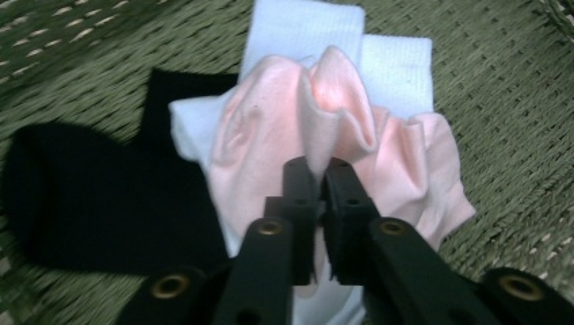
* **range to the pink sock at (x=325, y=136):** 103 millimetres
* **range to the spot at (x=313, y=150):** 108 millimetres
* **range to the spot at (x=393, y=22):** 200 millimetres
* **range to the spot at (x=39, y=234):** 154 millimetres
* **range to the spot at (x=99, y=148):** 151 millimetres
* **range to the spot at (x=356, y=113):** 116 millimetres
